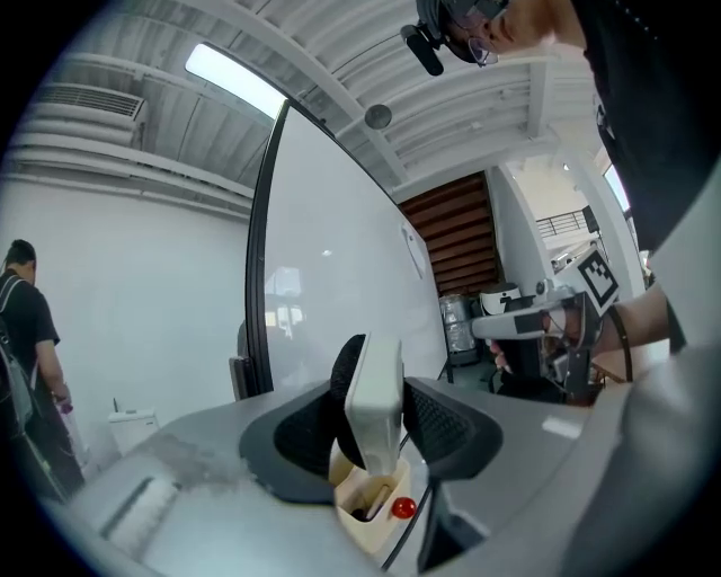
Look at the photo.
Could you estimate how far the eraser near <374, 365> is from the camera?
0.094 metres
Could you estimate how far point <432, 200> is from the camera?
2.003 metres
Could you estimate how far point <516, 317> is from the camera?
0.142 metres
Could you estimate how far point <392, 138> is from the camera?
1.325 metres
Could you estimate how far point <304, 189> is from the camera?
0.279 metres
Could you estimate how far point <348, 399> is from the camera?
0.074 metres
